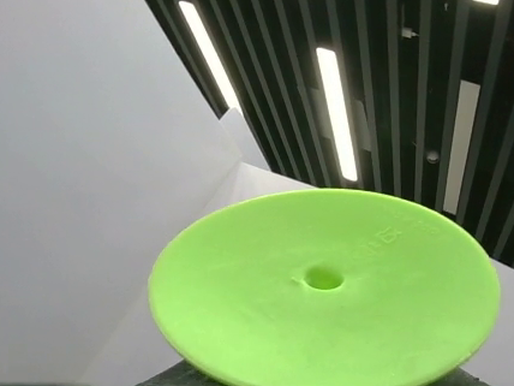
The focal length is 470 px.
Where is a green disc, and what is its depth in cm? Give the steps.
Position in the image: (315, 296)
Opposite edges: (149, 297), (498, 297)
Apparent size = 498 − 149 = 349 px
Actual size ≈ 6.9 cm
Depth = focal length × actual size ÷ apparent size = 470 × 6.9 ÷ 349 = 9.3 cm
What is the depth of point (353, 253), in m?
0.109
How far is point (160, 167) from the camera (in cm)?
89.0
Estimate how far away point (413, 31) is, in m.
2.158
